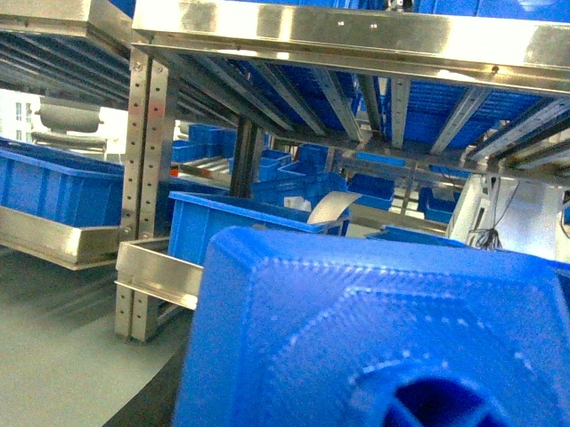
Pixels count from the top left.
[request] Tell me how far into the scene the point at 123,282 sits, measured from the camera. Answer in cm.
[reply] 85.6 centimeters.
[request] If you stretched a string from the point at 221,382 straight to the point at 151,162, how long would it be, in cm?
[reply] 98.0 centimeters.
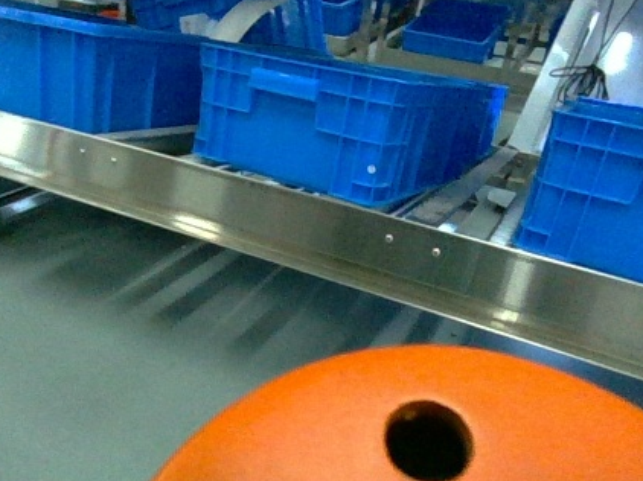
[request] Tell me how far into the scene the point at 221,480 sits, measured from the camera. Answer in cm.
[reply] 7.0 centimeters.
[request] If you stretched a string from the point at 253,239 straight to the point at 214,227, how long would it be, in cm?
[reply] 6.2 centimeters.
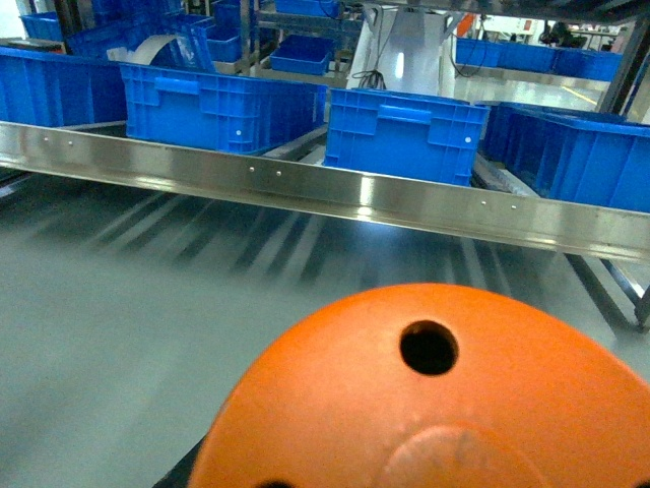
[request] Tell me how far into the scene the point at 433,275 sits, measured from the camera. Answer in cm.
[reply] 119.8 centimeters.
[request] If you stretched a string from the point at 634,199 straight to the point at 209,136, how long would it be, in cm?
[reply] 89.4 centimeters.
